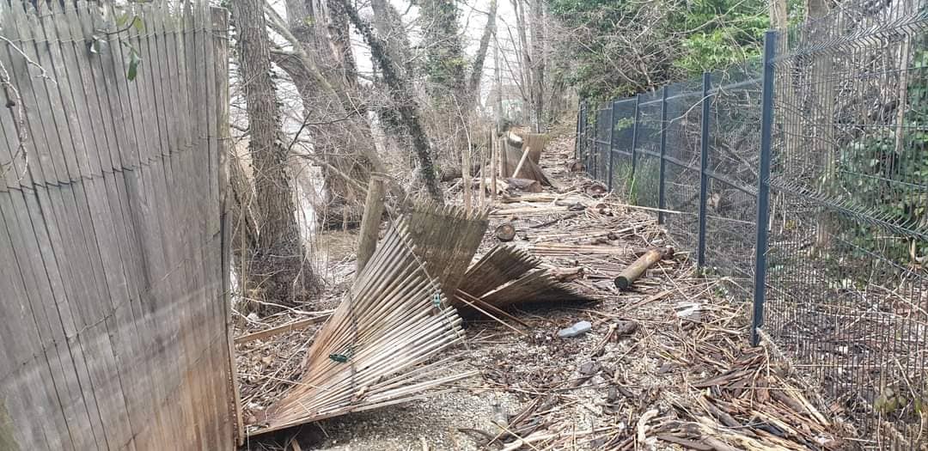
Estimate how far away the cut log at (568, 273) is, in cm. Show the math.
Opposite edges: (552, 273), (584, 271)
Real size ~ 29.4 cm
Apparent size = sqrt((584 - 552)**2 + (273 - 271)**2) = 32 px
Focal length ~ 690 px
Distance from the camera = focal length * real size / apparent size = 690 * 29.4 / 32 = 633.9 cm
